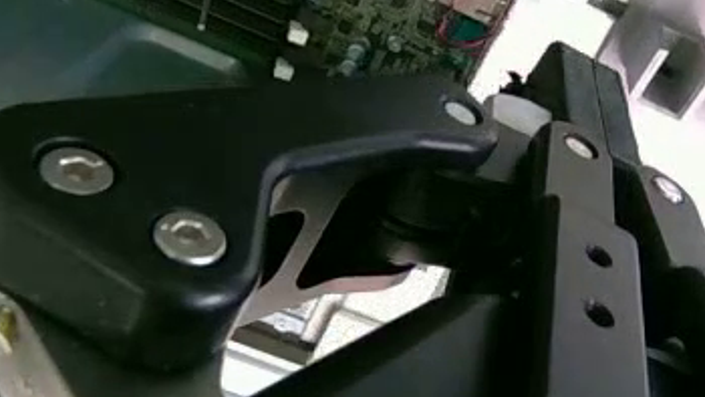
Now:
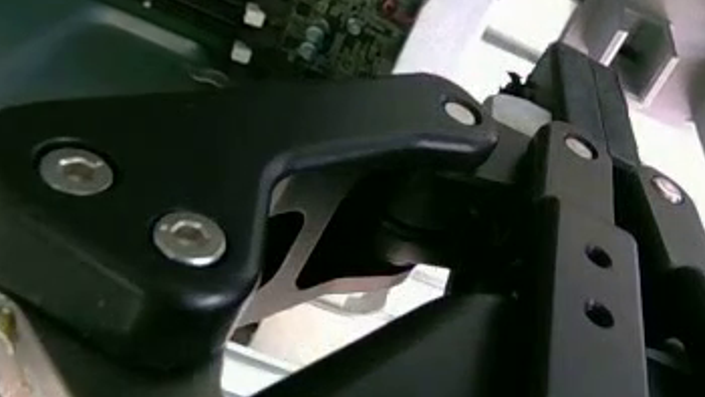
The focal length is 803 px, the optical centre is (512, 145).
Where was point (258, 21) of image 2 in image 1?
[301, 39]
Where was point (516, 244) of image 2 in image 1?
on the gripper
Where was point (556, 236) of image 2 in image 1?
on the gripper
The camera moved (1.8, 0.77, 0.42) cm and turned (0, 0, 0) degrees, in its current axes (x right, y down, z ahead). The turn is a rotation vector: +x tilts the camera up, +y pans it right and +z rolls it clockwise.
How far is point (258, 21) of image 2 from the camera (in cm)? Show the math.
Same point in image 1: (301, 39)
Lens distortion: small
With the camera's turn undone = (301, 39) rotated by (0, 0, 0) degrees = (301, 39)
Disparity in x = 301 - 258 = 43 px
Pixels from centre = 301 - 512 = -211 px
Depth = (focal length × move right - pixels from centre × move ahead) / disparity = (803 × 1.8 - (-211) × 0.42) / 43 = (1445.4 - (-88.62)) / 43 = 1534.02 / 43 = 35.7 cm
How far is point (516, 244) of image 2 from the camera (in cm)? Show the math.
Same point in image 1: it moves with the camera, so can't triangulate
Depth ≈ 10.4 cm
